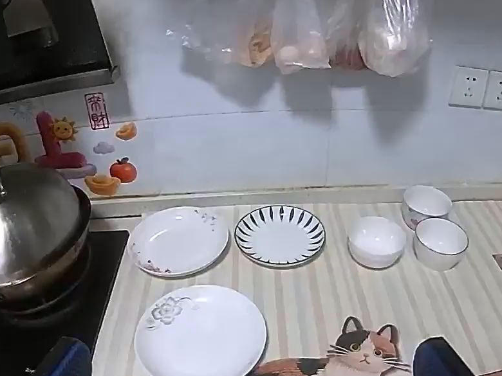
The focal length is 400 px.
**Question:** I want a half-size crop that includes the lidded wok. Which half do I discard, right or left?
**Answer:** Right

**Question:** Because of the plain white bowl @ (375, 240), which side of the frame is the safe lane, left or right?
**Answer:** Left

